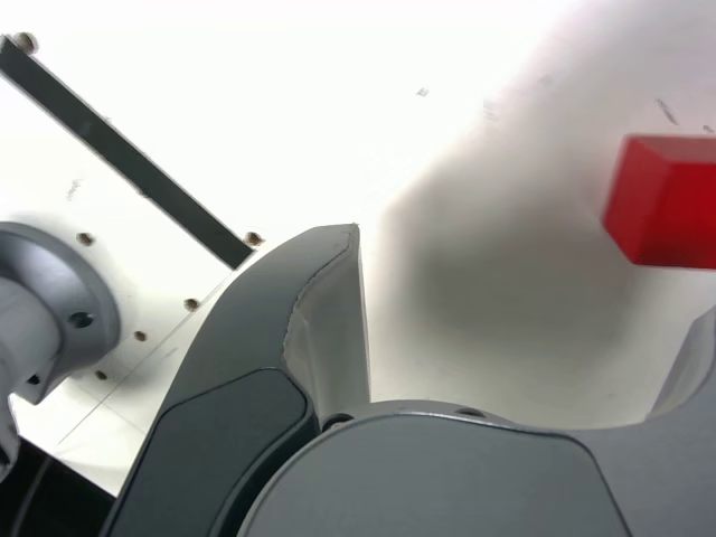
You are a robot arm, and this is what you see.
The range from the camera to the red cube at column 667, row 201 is 14.8 cm.
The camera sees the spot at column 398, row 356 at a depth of 25.2 cm.
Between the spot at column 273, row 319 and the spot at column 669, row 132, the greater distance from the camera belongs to the spot at column 669, row 132.
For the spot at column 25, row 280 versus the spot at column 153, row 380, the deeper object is the spot at column 153, row 380.
